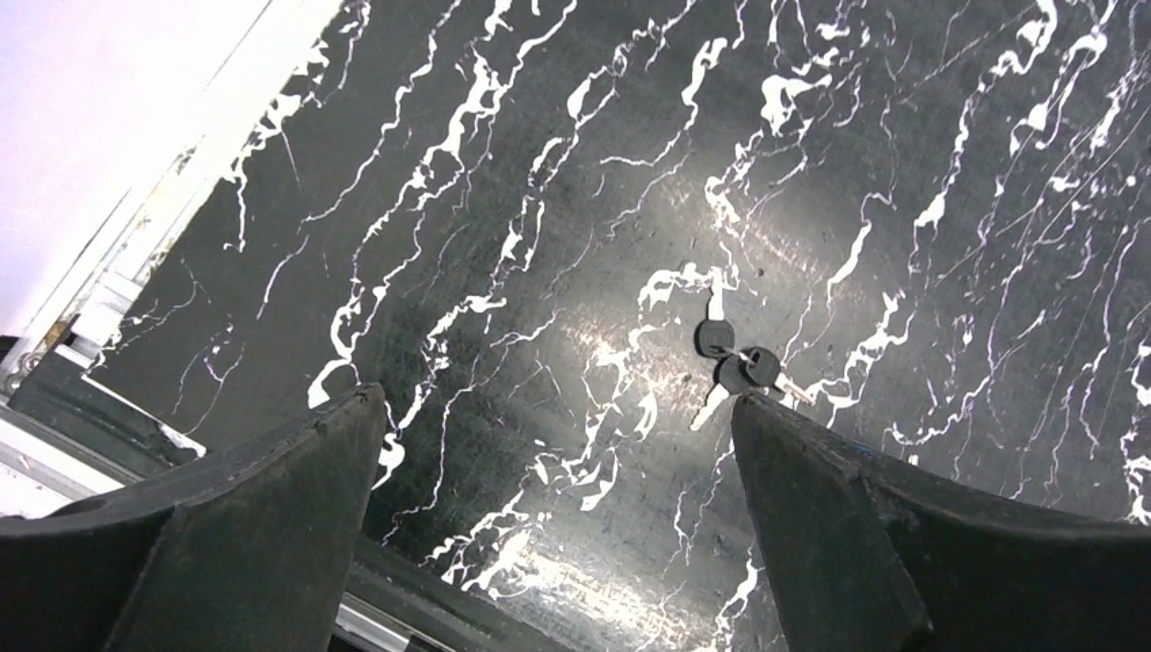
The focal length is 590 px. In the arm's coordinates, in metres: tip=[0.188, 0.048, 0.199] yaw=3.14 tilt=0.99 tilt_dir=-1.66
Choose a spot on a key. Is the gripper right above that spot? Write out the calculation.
Key: pixel (725, 381)
Where the gripper would land: (517, 399)
Offset right in the image ≈ 0.123 m
Offset up in the image ≈ 0.010 m
Image right, in the arm's axes = (cos(yaw), sin(yaw)) = (cos(3.14), sin(3.14)) = (-1.000, 0.002)
Image up, in the arm's axes = (-sin(yaw), cos(yaw)) = (-0.002, -1.000)
Move = offset right · image right + offset up · image up = 0.123 · (-1.000, 0.002) + 0.010 · (-0.002, -1.000) = (-0.123, -0.010) m
Target = tip + move = (0.188, 0.048) + (-0.123, -0.010) = (0.065, 0.038) m
Length of the move = √((-0.123)² + (-0.010)²) = 0.123 m
Lined up (within 0.02 m)? 0.123 ≥ 0.02, so no
